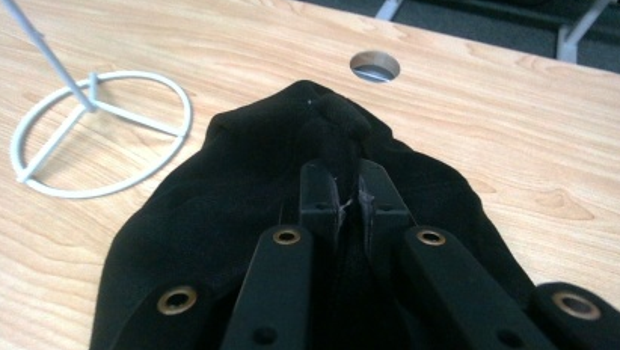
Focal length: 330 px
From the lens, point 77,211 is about 22 cm away.
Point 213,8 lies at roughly 39 cm from the camera.
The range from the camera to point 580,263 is 22 cm.
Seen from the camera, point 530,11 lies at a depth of 149 cm.
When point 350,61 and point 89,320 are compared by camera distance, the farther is point 350,61.
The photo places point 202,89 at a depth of 30 cm.
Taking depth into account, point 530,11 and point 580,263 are 173 cm apart.
